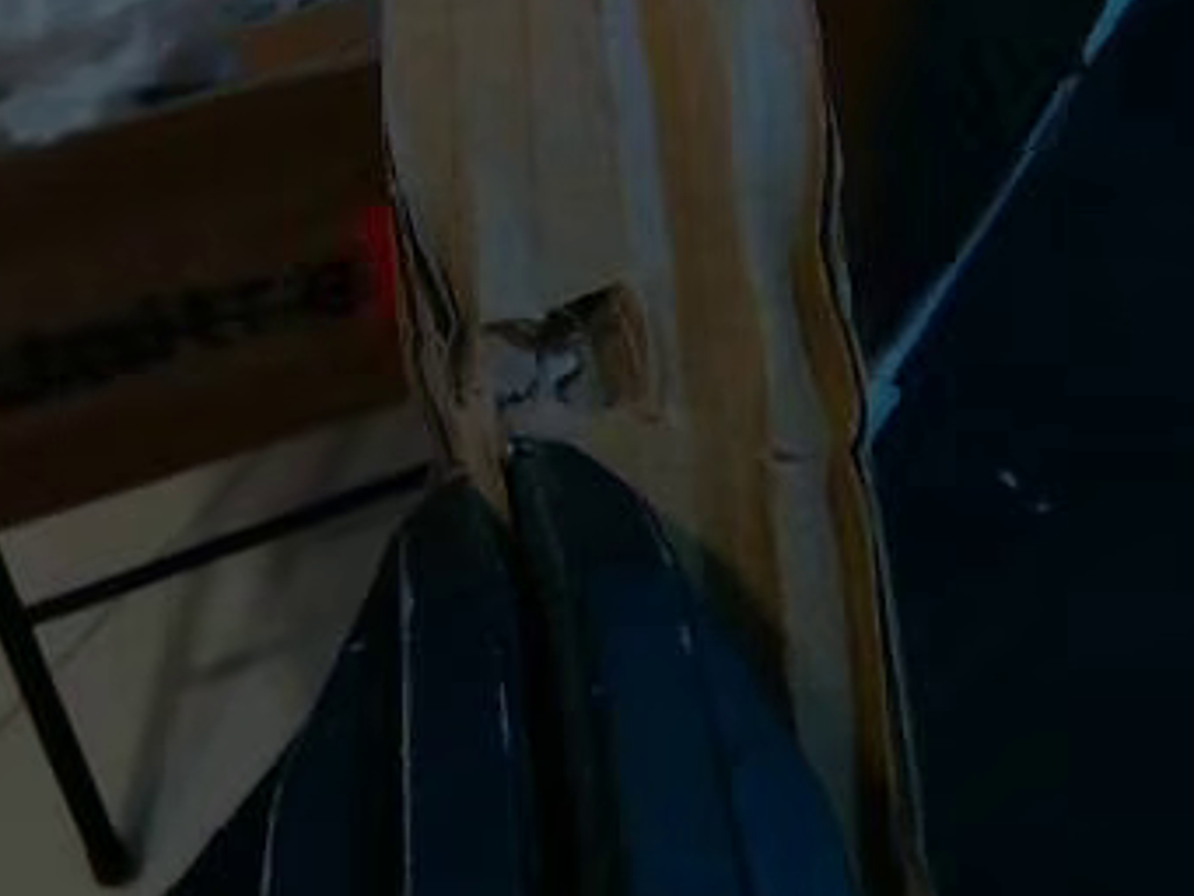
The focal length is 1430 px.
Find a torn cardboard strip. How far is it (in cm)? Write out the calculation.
Position in the image: (600, 64)
Edge pixels: (412, 355), (842, 294)
Size in pixels = sqrt((842 - 412)^2 + (355 - 294)^2) = 434 px
True size: about 3.7 cm
Depth = focal length * true size / size in pixels = 1430 * 3.7 / 434 = 12.2 cm
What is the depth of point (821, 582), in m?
0.11
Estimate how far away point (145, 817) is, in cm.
86.3
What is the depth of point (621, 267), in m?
0.12
